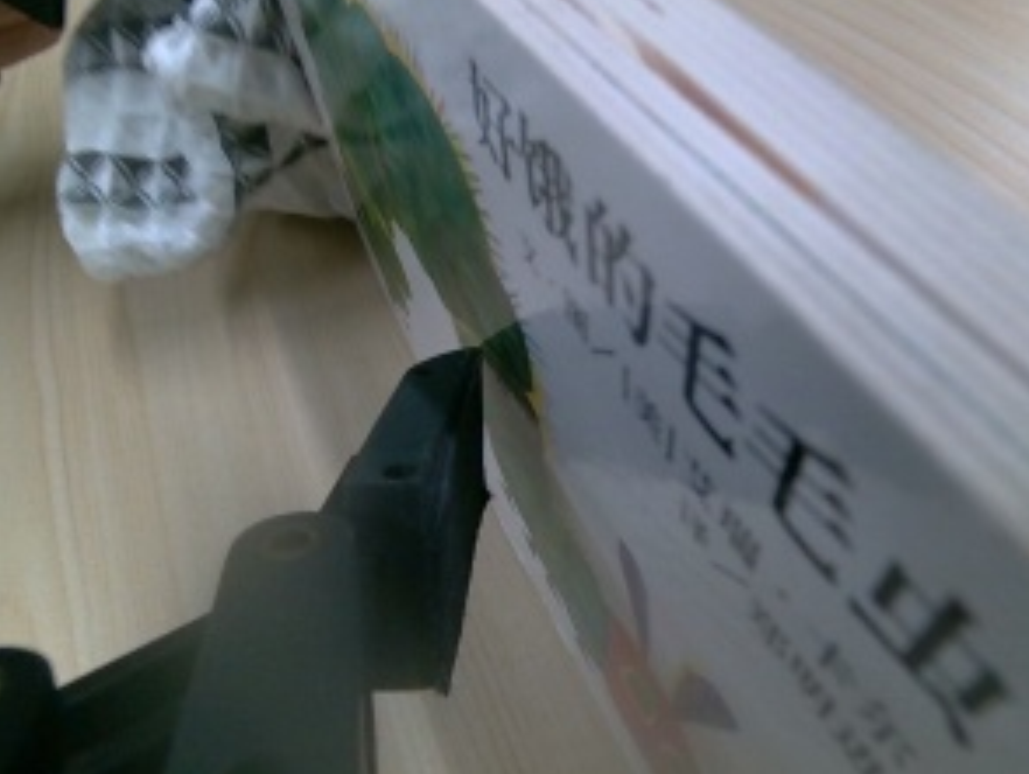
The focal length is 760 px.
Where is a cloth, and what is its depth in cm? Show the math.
Pixel: (197, 134)
Opposite edges: (66, 146), (303, 82)
Size in pixels = sqrt((303 - 66)**2 + (146 - 82)**2) = 245 px
Real size ~ 6.3 cm
Depth = focal length * real size / size in pixels = 760 * 6.3 / 245 = 19.5 cm
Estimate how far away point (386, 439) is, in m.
0.08
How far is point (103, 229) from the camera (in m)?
0.19
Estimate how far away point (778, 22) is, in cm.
28.0
